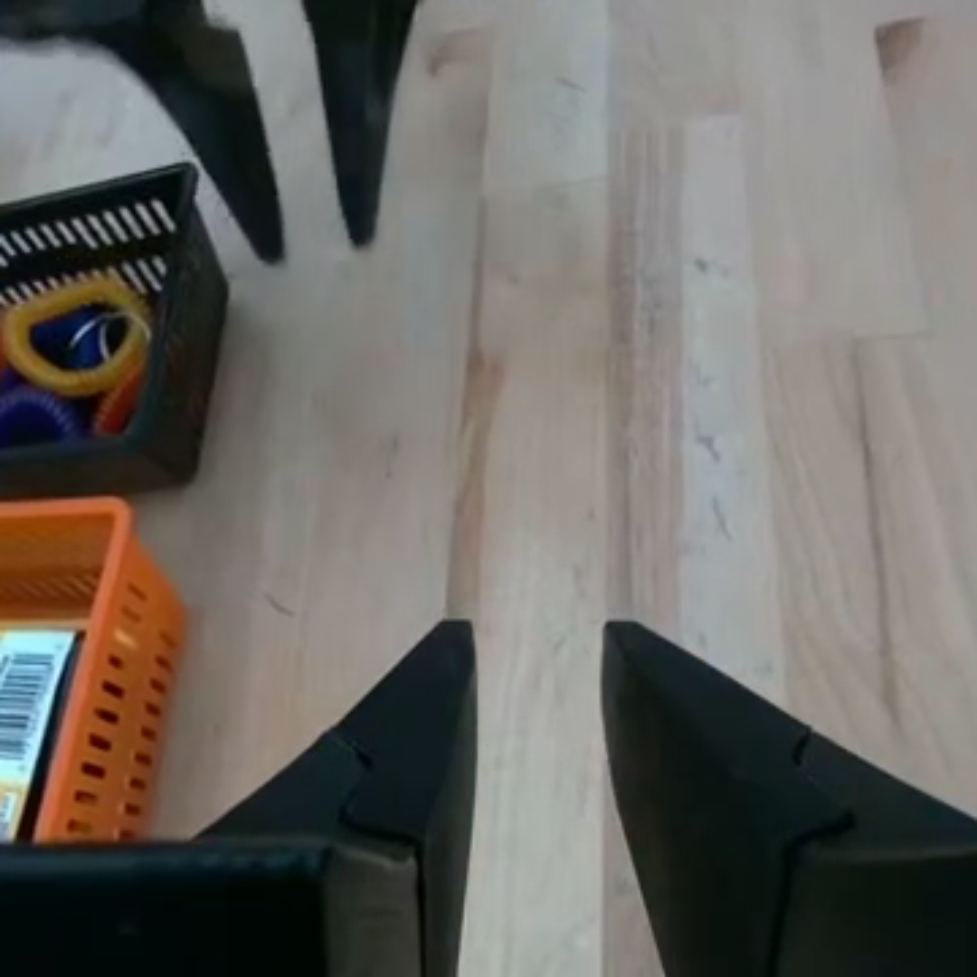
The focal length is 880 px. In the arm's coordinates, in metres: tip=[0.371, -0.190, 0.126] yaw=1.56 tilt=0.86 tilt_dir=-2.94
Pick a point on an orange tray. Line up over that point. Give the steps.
Orange tray: at (20, 560)
Where the gripper would land: (614, 811)
Offset right in the picture ≈ -0.172 m
Offset up in the picture ≈ 0.074 m
Picture right, in the arm's axes = (cos(yaw), sin(yaw)) = (cos(1.56), sin(1.56)) = (0.011, 1.000)
Picture up, in the arm's axes = (-sin(yaw), cos(yaw)) = (-1.000, 0.011)
Move = offset right × picture right + offset up × picture up = -0.172 × (0.011, 1.000) + 0.074 × (-1.000, 0.011) = (-0.076, -0.171) m
Goal = tip + move = (0.371, -0.190) + (-0.076, -0.171) = (0.295, -0.361) m
Length of the move = √((-0.076)² + (-0.171)²) = 0.187 m
Lined up already (within 0.02 m)? 0.187 ≥ 0.02, so no
